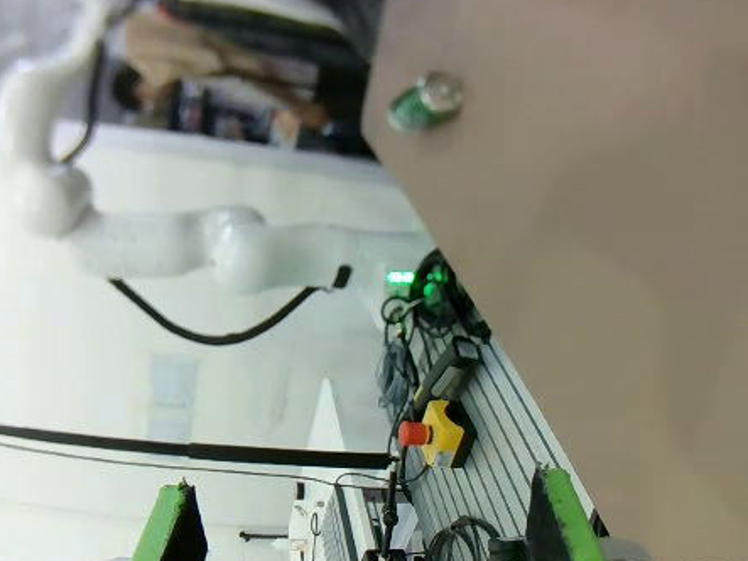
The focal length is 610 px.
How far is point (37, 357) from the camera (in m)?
2.02
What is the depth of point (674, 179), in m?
0.34
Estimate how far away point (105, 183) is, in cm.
190.4
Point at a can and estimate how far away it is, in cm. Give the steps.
Location: (431, 100)
Opposite edges: (416, 83), (436, 124)
Size in pixels = sqrt((436 - 416)^2 + (124 - 83)^2) = 46 px
Real size: about 5.5 cm
Distance = focal length * real size / size in pixels = 610 * 5.5 / 46 = 72.9 cm
